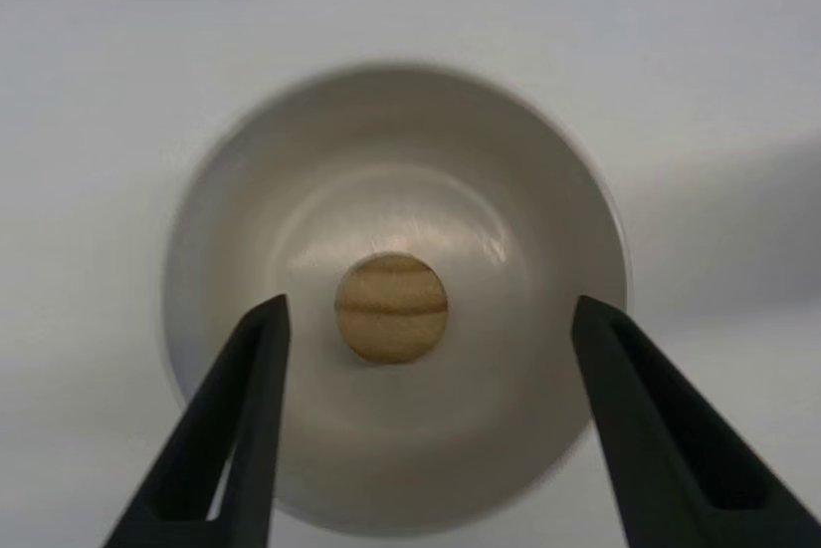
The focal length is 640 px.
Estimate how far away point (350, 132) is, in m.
0.189
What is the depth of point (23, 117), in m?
0.224
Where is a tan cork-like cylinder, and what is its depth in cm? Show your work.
Position in the image: (392, 309)
Edge pixels: (334, 308), (448, 308)
Span in pixels = 448 - 334 = 114 px
True span ≈ 3.6 cm
Distance = focal length * true span / span in pixels = 640 * 3.6 / 114 = 20.2 cm
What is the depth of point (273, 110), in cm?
16.7
